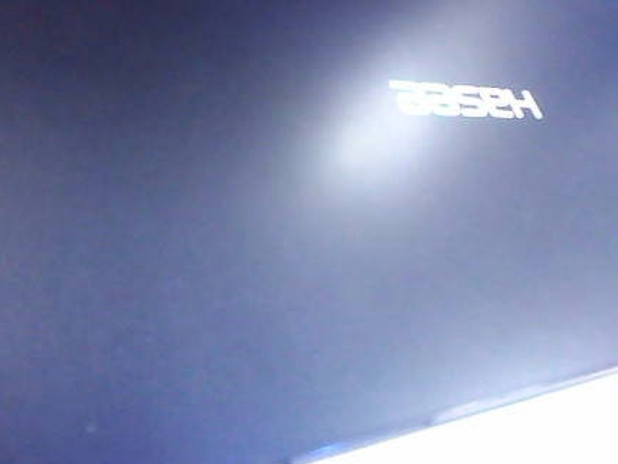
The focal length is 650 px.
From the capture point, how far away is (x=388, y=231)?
130mm

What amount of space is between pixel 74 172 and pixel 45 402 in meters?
0.038

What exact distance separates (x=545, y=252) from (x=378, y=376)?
5.7 cm

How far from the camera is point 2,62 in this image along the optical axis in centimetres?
11.3

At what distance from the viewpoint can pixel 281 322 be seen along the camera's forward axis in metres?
0.111

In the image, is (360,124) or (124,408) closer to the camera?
(124,408)

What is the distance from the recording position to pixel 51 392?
91 millimetres

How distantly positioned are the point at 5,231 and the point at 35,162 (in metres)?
0.013

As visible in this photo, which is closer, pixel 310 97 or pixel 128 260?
pixel 128 260

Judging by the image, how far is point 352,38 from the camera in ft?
0.509

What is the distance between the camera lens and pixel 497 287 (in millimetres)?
134

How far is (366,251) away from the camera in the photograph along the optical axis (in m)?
0.125

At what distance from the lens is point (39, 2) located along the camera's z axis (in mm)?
123

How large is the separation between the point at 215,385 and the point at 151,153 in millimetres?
43

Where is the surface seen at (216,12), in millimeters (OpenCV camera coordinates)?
(-20, -48, 141)

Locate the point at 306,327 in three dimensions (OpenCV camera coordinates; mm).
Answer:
(0, 16, 112)
